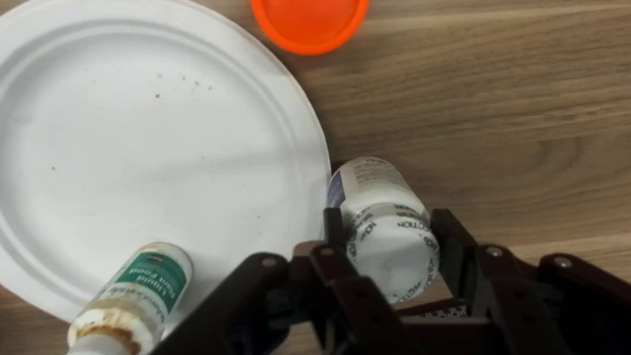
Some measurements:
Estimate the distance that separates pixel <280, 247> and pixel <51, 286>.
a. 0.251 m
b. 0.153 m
b

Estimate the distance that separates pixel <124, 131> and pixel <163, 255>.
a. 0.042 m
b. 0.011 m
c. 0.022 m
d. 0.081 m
d

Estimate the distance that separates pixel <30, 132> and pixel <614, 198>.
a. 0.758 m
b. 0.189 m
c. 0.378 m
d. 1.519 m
c

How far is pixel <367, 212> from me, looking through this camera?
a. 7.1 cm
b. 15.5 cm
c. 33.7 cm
b

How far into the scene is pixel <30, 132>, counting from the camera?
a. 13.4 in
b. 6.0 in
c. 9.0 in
c

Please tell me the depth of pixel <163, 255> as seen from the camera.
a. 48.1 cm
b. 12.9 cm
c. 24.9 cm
c

